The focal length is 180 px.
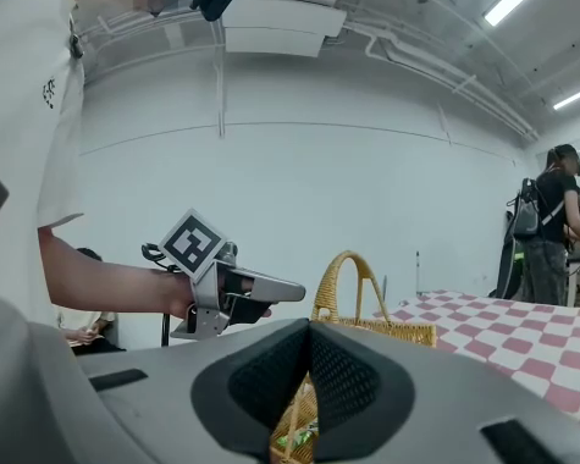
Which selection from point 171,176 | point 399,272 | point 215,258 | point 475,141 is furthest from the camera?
point 475,141

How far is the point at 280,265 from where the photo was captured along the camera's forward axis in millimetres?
1303

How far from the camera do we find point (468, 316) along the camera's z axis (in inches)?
18.28

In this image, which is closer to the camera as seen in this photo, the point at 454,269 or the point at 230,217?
the point at 230,217

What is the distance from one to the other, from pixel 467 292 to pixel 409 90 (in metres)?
2.59

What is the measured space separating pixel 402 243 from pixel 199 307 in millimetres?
1650

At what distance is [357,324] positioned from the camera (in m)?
0.29

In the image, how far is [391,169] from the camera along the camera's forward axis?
1490 millimetres

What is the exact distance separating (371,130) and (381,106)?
0.40 m

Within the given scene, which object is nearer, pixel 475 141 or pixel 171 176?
pixel 171 176

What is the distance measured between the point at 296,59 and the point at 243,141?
1.15 metres

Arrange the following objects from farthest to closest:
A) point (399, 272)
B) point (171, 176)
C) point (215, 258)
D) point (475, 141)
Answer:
point (475, 141), point (399, 272), point (171, 176), point (215, 258)

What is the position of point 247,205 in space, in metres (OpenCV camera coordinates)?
(-0.308, -0.186, 1.308)

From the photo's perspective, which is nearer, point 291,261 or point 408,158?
point 291,261

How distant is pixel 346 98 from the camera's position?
1503 millimetres

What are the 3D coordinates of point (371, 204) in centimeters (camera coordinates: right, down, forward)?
(68.1, -22.9, 142.9)

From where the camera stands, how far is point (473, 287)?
1528mm

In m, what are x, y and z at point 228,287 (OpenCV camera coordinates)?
(-0.078, 0.070, 0.228)

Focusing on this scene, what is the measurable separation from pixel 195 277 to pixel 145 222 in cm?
141.3

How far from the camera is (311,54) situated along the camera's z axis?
50.55 inches

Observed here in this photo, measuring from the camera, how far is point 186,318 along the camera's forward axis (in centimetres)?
21.7

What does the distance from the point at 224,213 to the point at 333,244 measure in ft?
2.74

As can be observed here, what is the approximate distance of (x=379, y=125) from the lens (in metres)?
1.52
